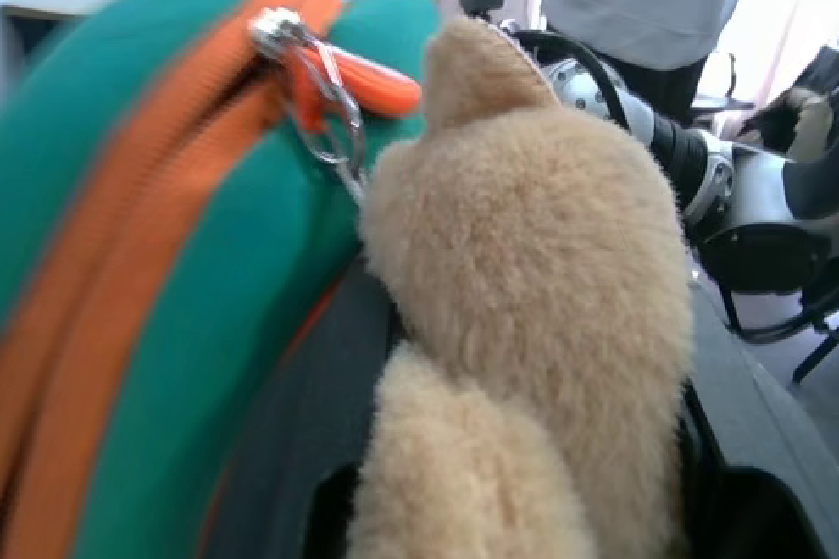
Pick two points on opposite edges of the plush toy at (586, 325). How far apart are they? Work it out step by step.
Physical size ≈ 2.8 cm
Opposite edges: (403, 322), (691, 328)
Size in the image = √((691 − 403)² + (328 − 322)²) = 288 px
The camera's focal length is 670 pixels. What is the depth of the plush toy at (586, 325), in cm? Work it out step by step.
Depth = focal length × physical size ÷ size in the image = 670 × 2.8 ÷ 288 = 6.5 cm
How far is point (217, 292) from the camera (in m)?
0.080
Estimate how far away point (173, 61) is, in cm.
8.9
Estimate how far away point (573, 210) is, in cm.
6.7
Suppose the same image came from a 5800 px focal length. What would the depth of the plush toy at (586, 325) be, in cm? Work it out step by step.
Depth = focal length × physical size ÷ size in the image = 5800 × 2.8 ÷ 288 = 56.4 cm
